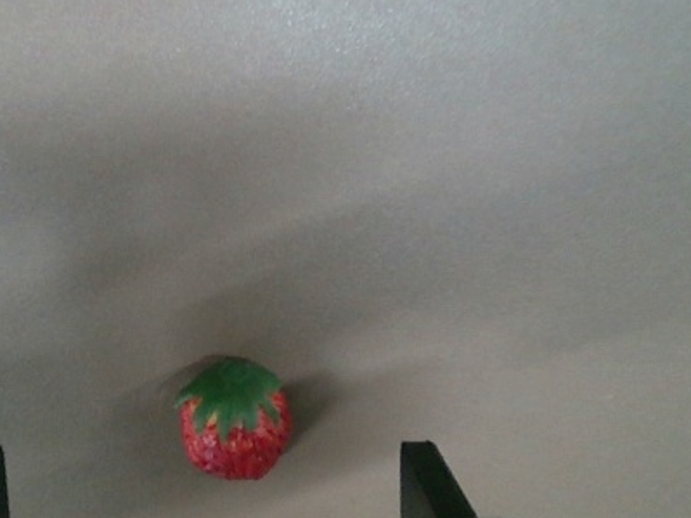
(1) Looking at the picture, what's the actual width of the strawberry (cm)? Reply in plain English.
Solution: 2.9 centimetres wide.
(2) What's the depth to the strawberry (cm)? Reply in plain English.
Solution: I'd estimate 18.4 centimetres.
